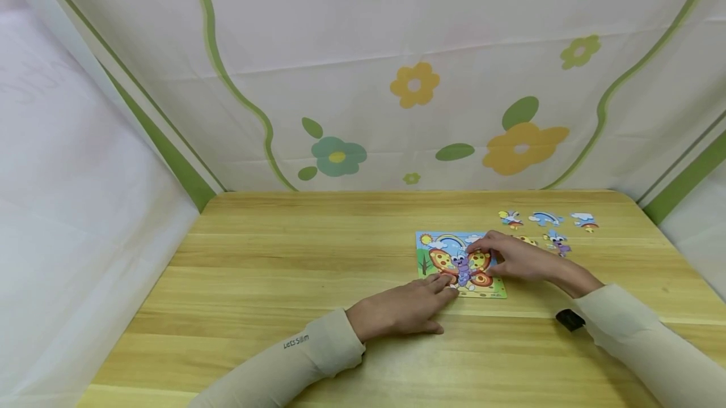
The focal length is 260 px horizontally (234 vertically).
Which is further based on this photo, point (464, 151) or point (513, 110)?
point (464, 151)

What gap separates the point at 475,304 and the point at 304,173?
468 mm

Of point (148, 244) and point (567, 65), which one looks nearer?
point (567, 65)

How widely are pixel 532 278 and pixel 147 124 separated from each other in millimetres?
741

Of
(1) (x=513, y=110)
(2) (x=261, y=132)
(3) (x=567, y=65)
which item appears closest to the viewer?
(3) (x=567, y=65)

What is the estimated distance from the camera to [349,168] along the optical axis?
61.5 cm

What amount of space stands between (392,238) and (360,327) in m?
0.25

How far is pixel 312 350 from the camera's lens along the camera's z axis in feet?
1.05

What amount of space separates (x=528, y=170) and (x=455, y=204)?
0.582 ft

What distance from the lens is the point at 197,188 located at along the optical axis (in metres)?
0.64

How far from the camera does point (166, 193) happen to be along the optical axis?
532mm

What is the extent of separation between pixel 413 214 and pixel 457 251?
0.13m

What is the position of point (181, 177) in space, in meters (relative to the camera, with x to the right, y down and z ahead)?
(-0.405, -0.067, 0.586)

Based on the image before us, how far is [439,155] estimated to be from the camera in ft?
1.85

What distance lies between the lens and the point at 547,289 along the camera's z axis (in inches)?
17.80

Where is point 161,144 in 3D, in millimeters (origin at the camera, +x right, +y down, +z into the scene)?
(-402, -132, 524)

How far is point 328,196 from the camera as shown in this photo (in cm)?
66.4

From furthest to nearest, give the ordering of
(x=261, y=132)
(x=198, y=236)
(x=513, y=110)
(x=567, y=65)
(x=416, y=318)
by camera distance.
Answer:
(x=198, y=236)
(x=261, y=132)
(x=513, y=110)
(x=567, y=65)
(x=416, y=318)

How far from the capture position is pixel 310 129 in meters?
0.52

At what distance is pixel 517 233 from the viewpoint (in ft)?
1.80

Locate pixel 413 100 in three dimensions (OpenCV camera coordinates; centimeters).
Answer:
(8.8, -20.2, 46.1)

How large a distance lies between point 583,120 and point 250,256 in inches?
27.61

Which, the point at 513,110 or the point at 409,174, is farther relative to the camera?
the point at 409,174
